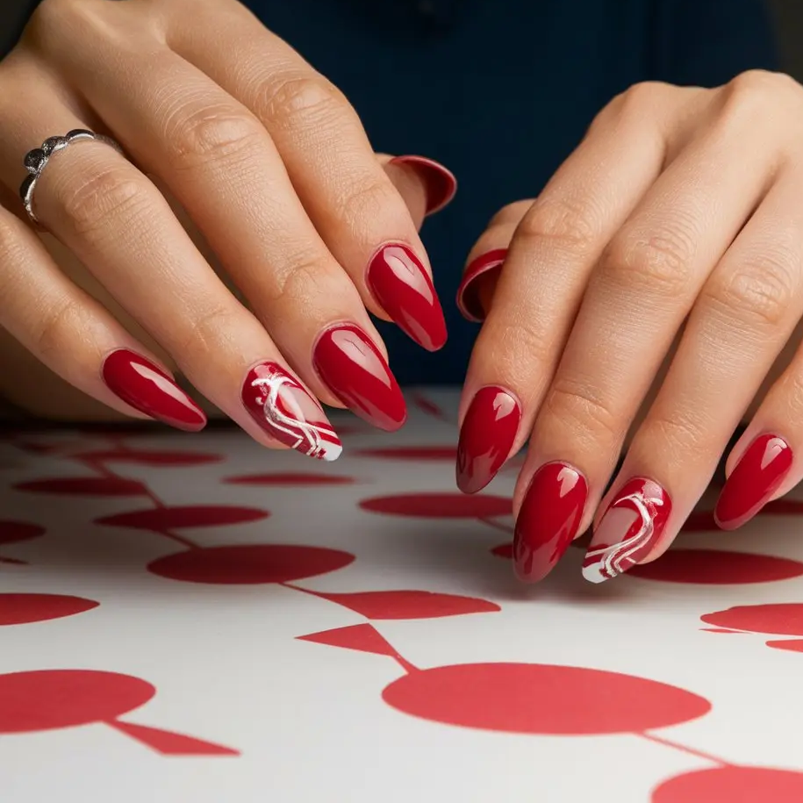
**Question:** How far is the silver ring at (44, 157) from me, looking through this camera (cm)?
**Answer:** 28.4 cm.

